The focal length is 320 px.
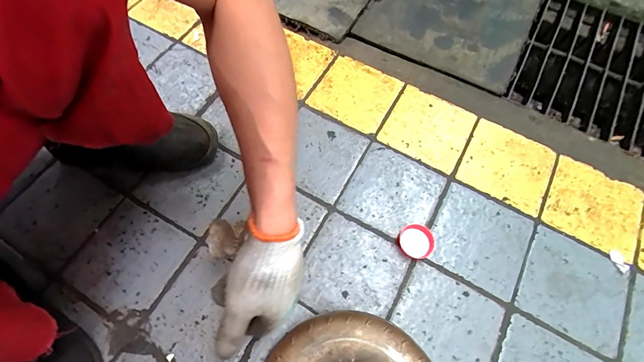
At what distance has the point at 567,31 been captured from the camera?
0.807 metres

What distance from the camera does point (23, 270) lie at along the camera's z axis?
48.3cm

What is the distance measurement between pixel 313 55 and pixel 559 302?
611mm

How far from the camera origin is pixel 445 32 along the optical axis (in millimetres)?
724

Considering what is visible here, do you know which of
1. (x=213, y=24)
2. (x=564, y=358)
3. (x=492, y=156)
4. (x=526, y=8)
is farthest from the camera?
(x=526, y=8)

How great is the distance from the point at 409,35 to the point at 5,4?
2.341 ft

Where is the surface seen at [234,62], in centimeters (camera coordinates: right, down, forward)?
(-7.8, -10.6, 28.6)

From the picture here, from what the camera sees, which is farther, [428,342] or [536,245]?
[536,245]

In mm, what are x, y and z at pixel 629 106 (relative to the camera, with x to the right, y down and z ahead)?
(845, -204, 881)

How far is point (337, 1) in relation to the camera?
2.400 ft

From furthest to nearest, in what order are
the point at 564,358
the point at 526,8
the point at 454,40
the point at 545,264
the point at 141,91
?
1. the point at 526,8
2. the point at 454,40
3. the point at 545,264
4. the point at 564,358
5. the point at 141,91

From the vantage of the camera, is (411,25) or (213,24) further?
(411,25)

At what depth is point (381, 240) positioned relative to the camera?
1.699 ft

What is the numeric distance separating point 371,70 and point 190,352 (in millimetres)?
588

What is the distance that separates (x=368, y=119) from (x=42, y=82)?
18.77 inches

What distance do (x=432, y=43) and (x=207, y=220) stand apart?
0.612 meters

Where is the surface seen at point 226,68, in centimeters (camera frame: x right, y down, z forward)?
(-8.8, -10.4, 29.5)

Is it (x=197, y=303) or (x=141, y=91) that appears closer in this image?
(x=141, y=91)

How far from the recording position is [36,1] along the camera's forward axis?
19.2 cm

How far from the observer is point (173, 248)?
1.656 feet

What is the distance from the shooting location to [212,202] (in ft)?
1.768

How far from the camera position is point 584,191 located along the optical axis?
55.7 cm

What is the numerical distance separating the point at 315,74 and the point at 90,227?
0.484 m
